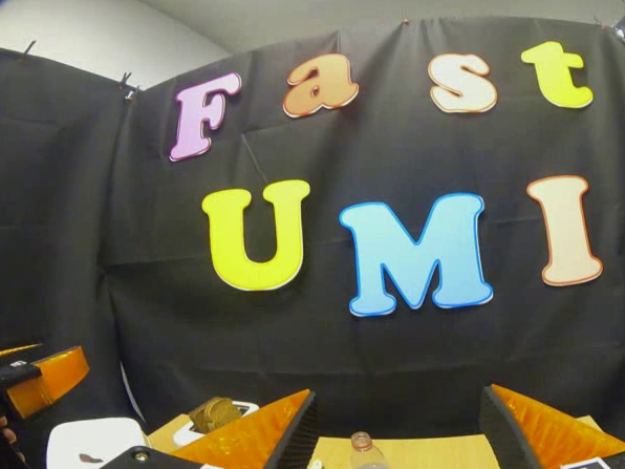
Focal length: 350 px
The z-distance from the camera to the surface at (389,5) is 165.7 cm.
Of the two, the surface at (201,298) and the surface at (550,192), the one nearest the camera is the surface at (550,192).
The z-distance from the camera to the surface at (212,236) is 92.6 cm.
The camera is separated from the surface at (142,152) by 103.5 cm.
The estimated depth of the surface at (532,387) from the camera is 61.1 cm.
The camera sees the surface at (157,349) at a depth of 94.6 cm.
